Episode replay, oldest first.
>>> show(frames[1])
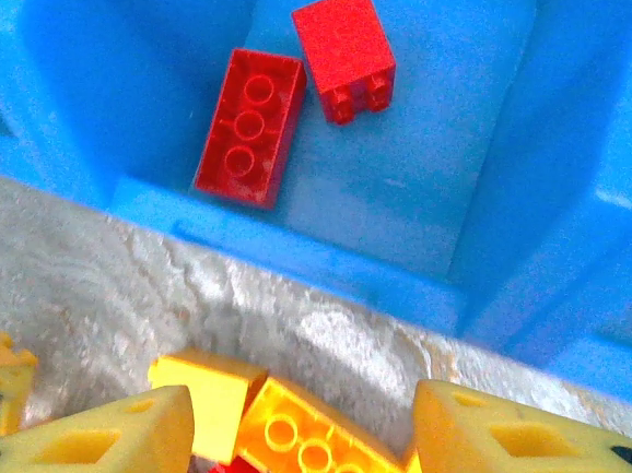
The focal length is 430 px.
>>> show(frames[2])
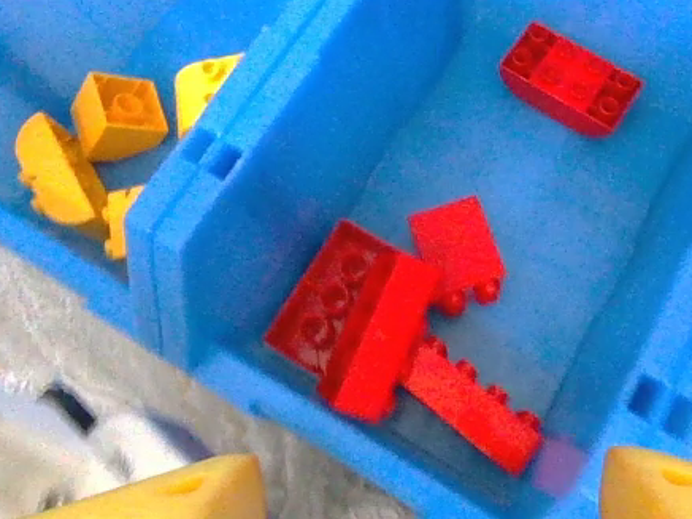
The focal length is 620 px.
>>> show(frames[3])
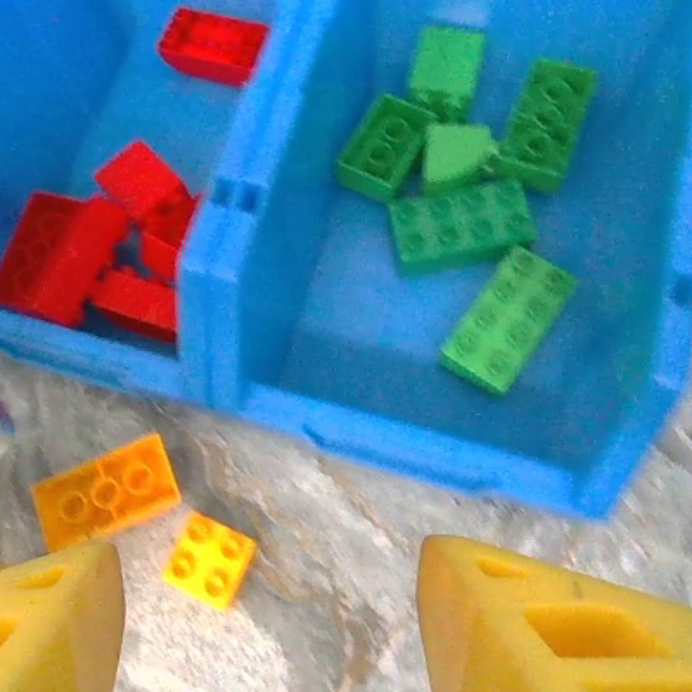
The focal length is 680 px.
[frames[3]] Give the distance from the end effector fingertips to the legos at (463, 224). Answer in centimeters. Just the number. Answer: 25.6
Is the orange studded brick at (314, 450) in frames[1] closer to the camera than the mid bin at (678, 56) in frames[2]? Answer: Yes
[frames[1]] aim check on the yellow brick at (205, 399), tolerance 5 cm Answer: No
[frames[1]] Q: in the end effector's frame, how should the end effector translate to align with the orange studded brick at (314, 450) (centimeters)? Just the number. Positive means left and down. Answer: (-0.5, +7.4)
